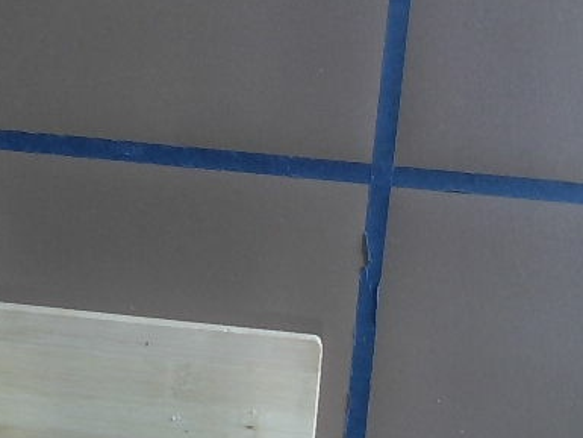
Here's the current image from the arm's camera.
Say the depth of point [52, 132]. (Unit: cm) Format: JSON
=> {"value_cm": 34.3}
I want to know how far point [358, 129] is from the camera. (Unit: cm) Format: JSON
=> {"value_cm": 33.9}
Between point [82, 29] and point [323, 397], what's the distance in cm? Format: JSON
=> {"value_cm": 21.4}
